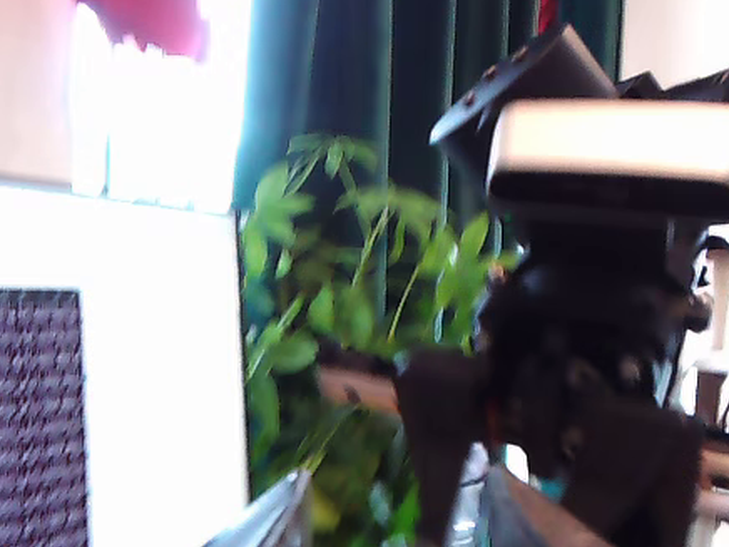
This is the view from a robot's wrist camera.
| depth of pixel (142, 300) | 58.8 centimeters |
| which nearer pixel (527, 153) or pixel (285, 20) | Pixel (527, 153) |
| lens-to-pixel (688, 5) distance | 226.2 centimeters |
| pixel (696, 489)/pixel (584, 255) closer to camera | Pixel (696, 489) |
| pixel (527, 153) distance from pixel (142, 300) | 43.4 centimeters |
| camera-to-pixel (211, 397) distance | 63.8 centimeters |
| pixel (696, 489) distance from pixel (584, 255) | 8.6 centimeters |
